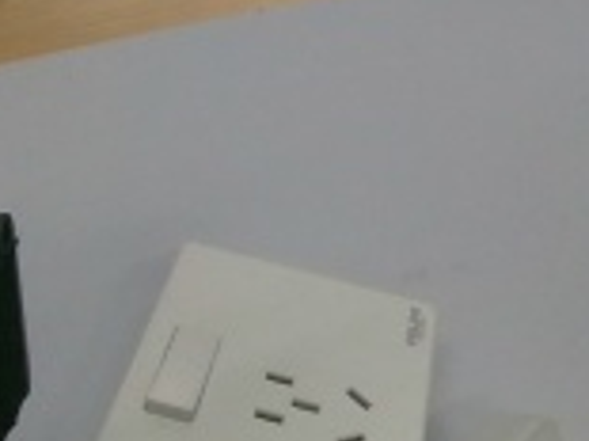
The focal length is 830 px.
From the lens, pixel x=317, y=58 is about 39.2 cm away.
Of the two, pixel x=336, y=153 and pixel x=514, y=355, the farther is pixel x=336, y=153.
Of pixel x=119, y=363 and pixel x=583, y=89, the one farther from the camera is pixel x=583, y=89.
